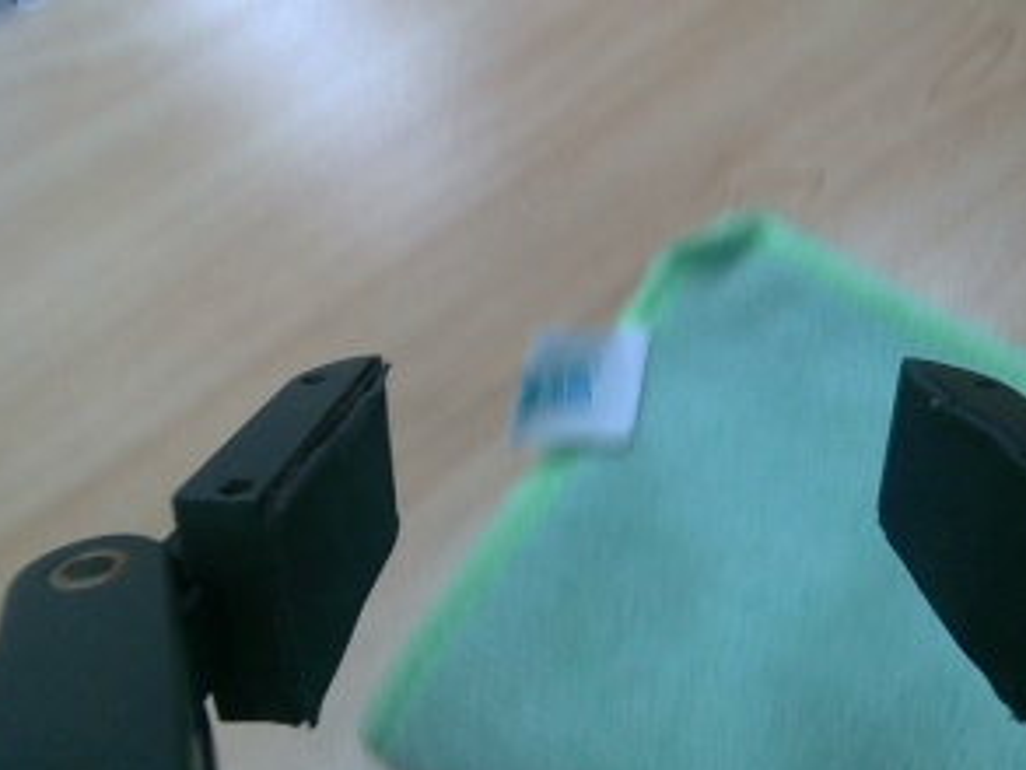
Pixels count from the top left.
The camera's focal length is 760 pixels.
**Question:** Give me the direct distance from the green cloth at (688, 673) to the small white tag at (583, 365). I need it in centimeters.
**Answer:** Approx. 6.7 cm

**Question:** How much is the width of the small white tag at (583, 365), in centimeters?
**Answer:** Approx. 2.5 cm

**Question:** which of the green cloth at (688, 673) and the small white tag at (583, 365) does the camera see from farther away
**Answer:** The small white tag

